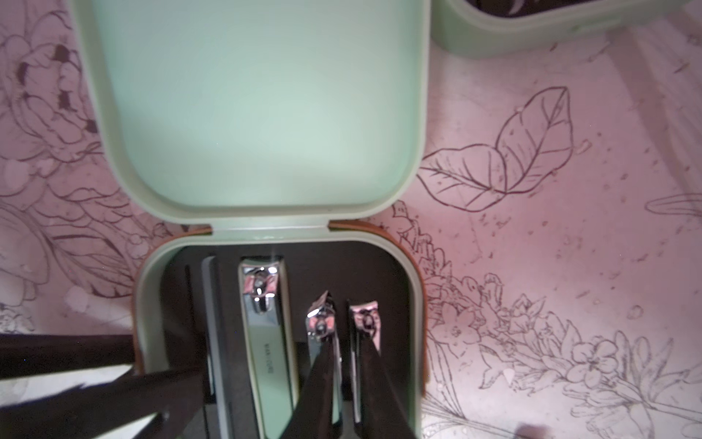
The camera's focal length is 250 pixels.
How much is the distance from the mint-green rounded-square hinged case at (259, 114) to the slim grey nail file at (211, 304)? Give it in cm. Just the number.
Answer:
6.9
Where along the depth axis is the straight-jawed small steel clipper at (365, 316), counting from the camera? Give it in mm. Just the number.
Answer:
98
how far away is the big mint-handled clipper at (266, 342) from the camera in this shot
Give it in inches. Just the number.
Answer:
3.8
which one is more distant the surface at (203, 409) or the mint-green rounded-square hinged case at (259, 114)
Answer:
surface at (203, 409)
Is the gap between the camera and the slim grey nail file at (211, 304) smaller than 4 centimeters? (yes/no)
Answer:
No
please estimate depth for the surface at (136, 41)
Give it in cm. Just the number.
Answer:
7.7
